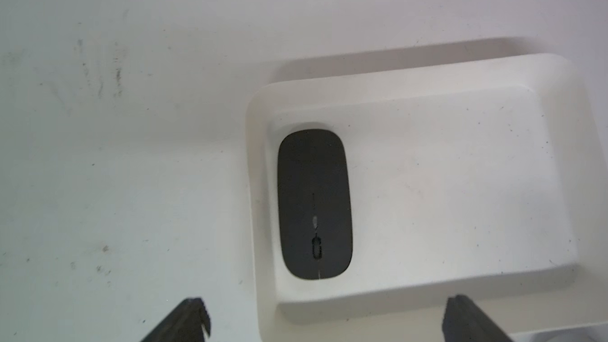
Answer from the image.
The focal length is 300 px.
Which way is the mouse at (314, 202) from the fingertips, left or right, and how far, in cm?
left 1.0
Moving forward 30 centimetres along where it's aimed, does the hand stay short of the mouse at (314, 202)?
no
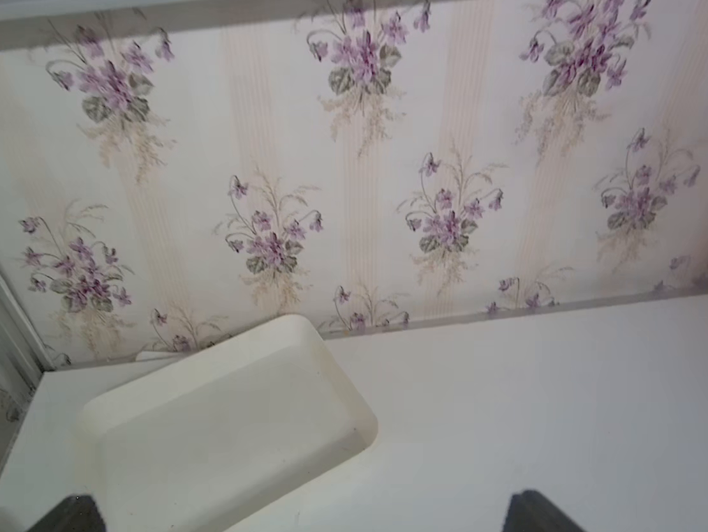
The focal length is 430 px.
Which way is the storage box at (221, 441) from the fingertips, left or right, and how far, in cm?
left 8.4
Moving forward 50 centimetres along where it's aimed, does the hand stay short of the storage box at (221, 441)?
no
